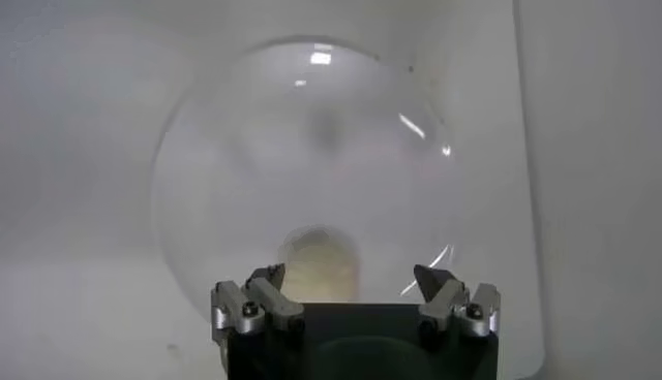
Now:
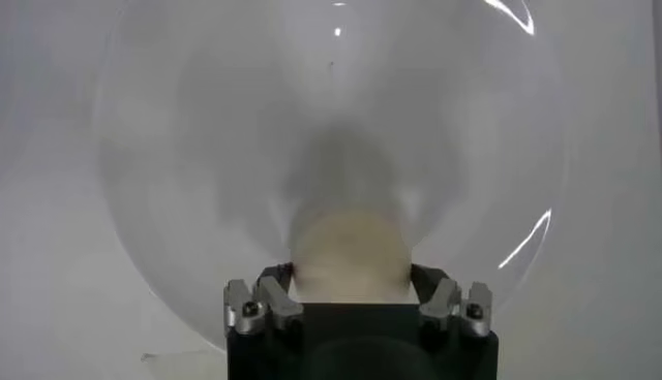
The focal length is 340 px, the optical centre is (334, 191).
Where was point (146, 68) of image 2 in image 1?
[189, 161]
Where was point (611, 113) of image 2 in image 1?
[493, 193]
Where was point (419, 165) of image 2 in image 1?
[364, 226]
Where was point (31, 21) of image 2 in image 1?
[116, 128]
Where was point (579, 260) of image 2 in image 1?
[474, 293]
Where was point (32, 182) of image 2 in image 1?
[104, 232]
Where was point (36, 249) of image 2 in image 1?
[102, 278]
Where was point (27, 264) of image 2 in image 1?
[95, 288]
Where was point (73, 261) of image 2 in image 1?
[126, 287]
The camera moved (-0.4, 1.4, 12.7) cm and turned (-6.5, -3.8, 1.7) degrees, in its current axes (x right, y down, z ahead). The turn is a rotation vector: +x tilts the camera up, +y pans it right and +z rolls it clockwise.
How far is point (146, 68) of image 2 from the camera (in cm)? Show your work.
Match in image 1: (189, 161)
Lens distortion: small
Without the rotation = (189, 161) rotated by (6.5, 3.8, -1.7) degrees = (212, 127)
Disparity in x = 212 − 146 = 66 px
Pixels from centre = 212 − 334 = -122 px
Depth = (focal length × move right − pixels from centre × move ahead) ÷ disparity = (340 × (-0.4) − (-122) × 12.7) ÷ 66 = (-136 − (-1549.4)) ÷ 66 = 1413.4 ÷ 66 = 21.4 cm
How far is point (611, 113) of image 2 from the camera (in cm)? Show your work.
Match in image 1: (493, 193)
Lens distortion: small
Without the rotation = (493, 193) rotated by (6.5, 3.8, -1.7) degrees = (522, 148)
Disparity in x = 522 − 611 = -89 px
Pixels from centre = 522 − 334 = 188 px
Depth = (focal length × move right − pixels from centre × move ahead) ÷ disparity = (340 × (-0.4) − 188 × 12.7) ÷ (-89) = (-136 − 2387.6) ÷ (-89) = -2523.6 ÷ (-89) = 28.4 cm
